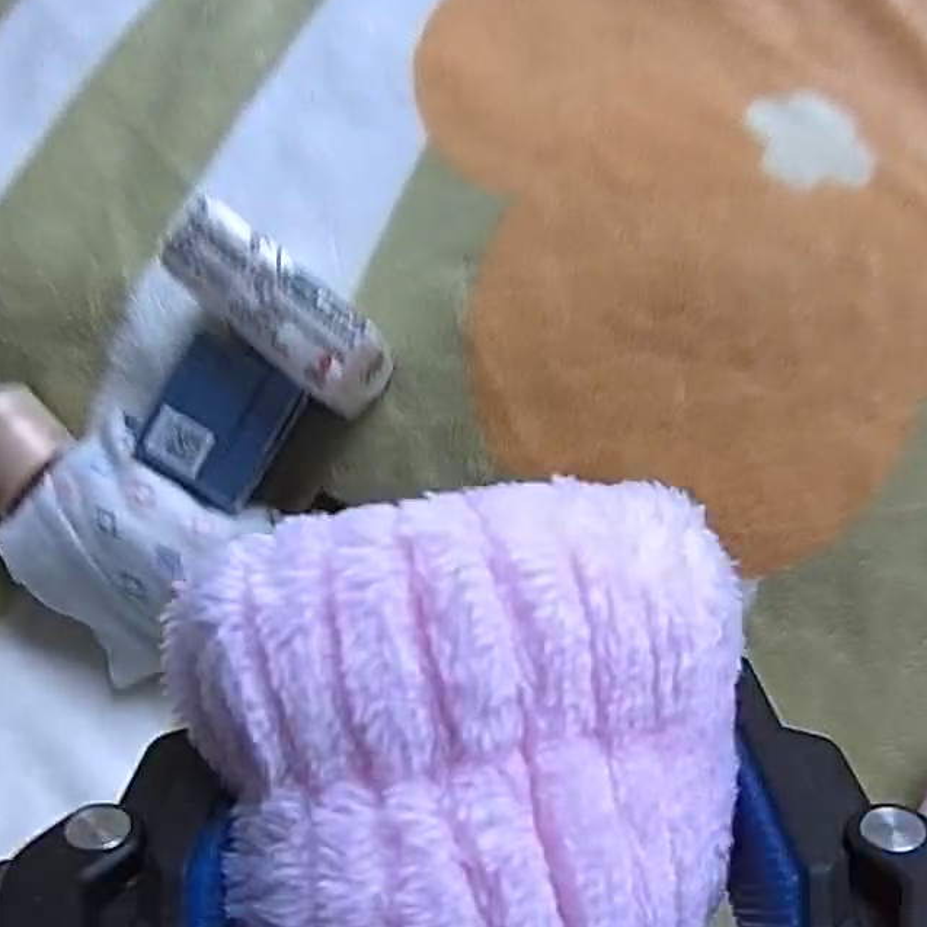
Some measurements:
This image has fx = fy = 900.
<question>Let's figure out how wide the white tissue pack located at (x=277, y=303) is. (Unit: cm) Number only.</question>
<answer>2.5</answer>
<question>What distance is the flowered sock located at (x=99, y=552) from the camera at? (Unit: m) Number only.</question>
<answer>0.233</answer>
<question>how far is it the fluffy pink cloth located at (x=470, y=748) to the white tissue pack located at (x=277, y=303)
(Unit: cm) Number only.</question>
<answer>16.5</answer>
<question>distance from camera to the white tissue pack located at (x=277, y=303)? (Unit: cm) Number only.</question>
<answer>22.7</answer>
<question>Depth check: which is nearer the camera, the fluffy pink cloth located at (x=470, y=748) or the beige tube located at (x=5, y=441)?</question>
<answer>fluffy pink cloth</answer>
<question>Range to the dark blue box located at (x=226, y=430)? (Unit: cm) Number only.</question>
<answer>23.7</answer>
